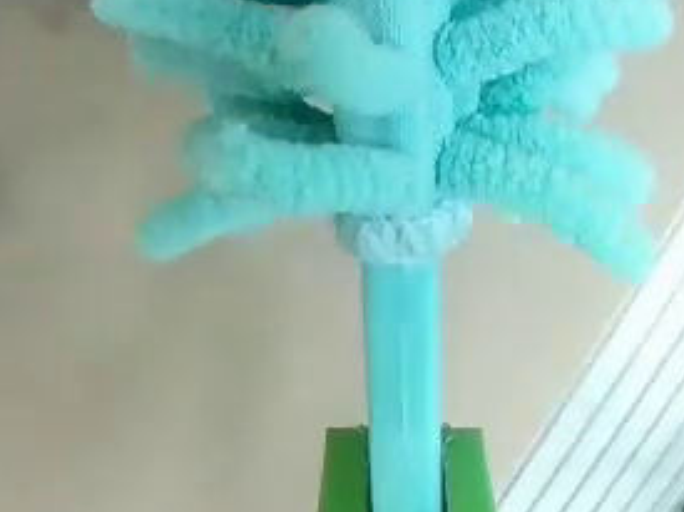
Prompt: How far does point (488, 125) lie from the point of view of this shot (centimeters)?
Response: 11.7

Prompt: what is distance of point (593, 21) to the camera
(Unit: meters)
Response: 0.109

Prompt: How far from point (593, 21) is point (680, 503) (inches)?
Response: 23.7

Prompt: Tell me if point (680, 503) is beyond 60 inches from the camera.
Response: no

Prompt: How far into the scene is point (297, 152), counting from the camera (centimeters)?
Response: 11.3

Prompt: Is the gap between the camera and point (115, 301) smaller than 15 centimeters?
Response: no

